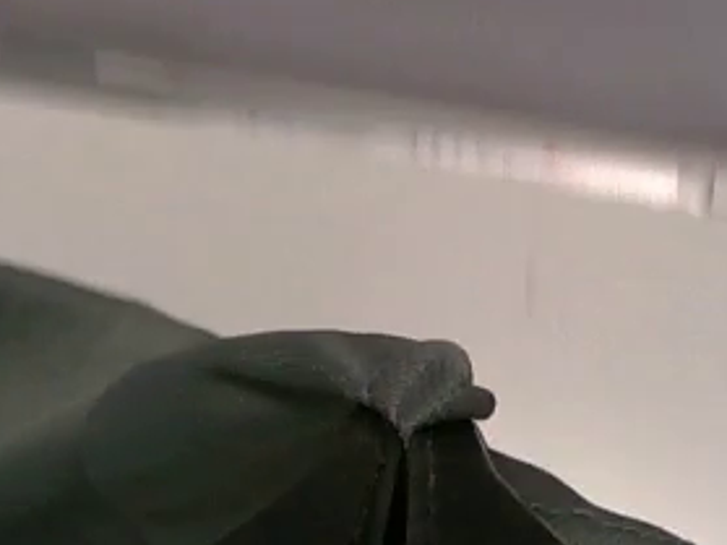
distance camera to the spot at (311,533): 0.089 m
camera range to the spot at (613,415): 0.466 m
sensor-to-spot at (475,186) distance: 0.533 m
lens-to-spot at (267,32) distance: 0.592 m
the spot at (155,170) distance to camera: 0.584 m
